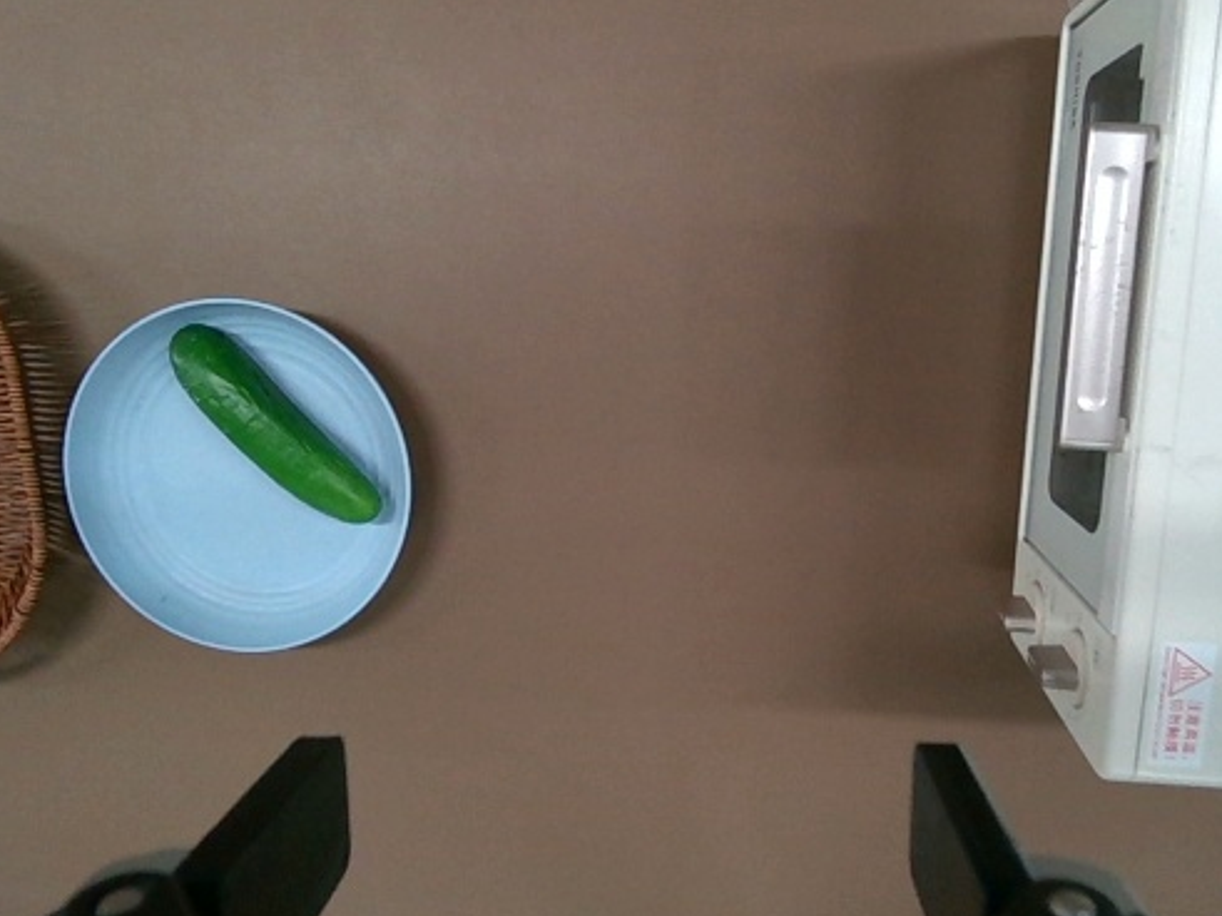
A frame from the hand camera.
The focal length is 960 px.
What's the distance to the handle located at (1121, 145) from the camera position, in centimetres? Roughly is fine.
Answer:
Approx. 38 centimetres
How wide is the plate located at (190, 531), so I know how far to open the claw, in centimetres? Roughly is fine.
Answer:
Approx. 22 centimetres
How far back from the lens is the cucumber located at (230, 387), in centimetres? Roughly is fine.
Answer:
Approx. 57 centimetres
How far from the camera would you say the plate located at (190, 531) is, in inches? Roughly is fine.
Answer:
Approx. 25 inches
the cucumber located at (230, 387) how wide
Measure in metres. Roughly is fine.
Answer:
Approx. 0.04 metres
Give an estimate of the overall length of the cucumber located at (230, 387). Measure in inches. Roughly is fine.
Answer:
Approx. 6 inches
